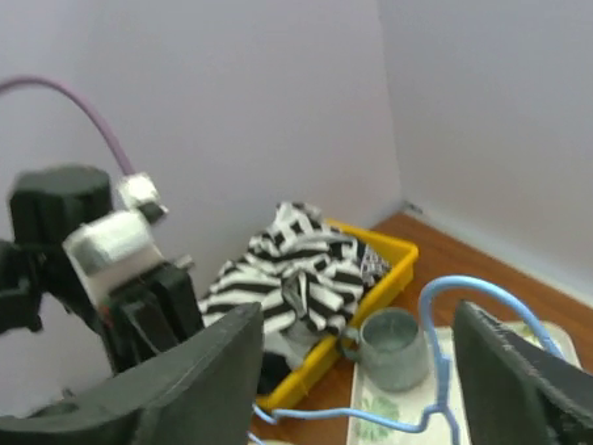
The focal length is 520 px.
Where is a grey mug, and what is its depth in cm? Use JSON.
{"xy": [392, 352], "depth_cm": 66.6}
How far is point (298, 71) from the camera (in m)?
0.866
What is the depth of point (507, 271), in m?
0.891
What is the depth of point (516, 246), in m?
0.913
